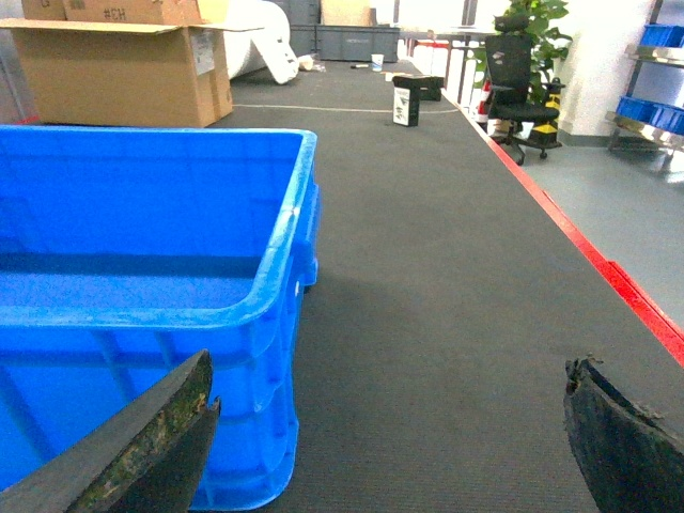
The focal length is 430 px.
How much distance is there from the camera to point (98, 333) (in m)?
0.183

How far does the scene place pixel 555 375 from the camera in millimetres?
389

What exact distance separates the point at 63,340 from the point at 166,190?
318mm

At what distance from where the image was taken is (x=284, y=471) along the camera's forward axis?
28.7 cm

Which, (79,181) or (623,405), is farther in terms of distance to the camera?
(79,181)

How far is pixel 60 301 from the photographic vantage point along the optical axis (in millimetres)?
449

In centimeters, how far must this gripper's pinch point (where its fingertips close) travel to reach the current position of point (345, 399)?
27.5

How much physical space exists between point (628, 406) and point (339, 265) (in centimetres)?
46.5

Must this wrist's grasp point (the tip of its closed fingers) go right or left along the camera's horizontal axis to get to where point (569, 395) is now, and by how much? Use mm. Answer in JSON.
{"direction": "right", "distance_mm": 40}

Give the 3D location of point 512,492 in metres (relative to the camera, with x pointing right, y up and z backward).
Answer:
(0.112, -0.156, -0.293)

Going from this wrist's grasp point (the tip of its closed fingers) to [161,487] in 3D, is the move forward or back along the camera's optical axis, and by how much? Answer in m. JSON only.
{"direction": "back", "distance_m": 0.027}

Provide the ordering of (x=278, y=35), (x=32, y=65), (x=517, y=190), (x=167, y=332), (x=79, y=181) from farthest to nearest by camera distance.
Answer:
(x=278, y=35), (x=32, y=65), (x=517, y=190), (x=79, y=181), (x=167, y=332)

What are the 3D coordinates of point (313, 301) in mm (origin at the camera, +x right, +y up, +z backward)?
(-40, -40, -471)

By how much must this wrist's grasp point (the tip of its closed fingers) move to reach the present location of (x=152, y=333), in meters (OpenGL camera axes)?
(-0.095, -0.007, -0.084)

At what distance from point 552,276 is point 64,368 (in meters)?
0.522

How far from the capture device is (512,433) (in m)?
0.334

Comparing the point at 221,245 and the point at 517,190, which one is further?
the point at 517,190

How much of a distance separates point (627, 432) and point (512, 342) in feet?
1.214

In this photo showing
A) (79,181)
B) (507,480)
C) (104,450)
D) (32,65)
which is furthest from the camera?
(32,65)

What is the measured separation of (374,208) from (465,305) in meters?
0.293

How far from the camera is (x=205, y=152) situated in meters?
0.447

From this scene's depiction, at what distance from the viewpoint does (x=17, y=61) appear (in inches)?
50.97

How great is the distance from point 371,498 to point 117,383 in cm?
18.2

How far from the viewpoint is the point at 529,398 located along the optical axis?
1.198 ft

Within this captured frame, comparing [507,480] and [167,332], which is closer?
[167,332]

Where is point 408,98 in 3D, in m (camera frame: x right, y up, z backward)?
(0.177, 0.501, -1.284)

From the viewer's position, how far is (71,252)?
52.6cm
